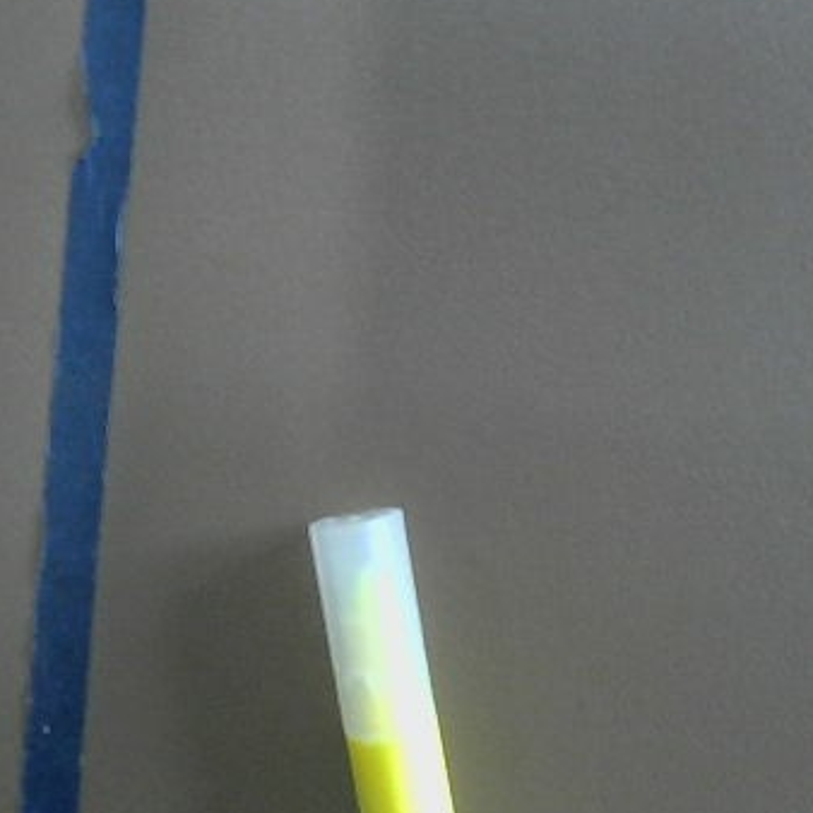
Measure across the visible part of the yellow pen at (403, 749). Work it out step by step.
Real size ~ 1.5 cm
Opposite edges: (349, 760), (442, 743)
Size in the image = sqrt((442 - 349)**2 + (760 - 743)**2) = 95 px
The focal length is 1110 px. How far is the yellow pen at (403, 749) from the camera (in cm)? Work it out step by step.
Distance from the camera = focal length * real size / size in the image = 1110 * 1.5 / 95 = 17.5 cm
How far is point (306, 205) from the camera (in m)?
0.19
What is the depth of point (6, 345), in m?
0.19
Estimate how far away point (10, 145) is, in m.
0.19
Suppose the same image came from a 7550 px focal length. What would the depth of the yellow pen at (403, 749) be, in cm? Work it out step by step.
Distance from the camera = focal length * real size / size in the image = 7550 * 1.5 / 95 = 119.2 cm
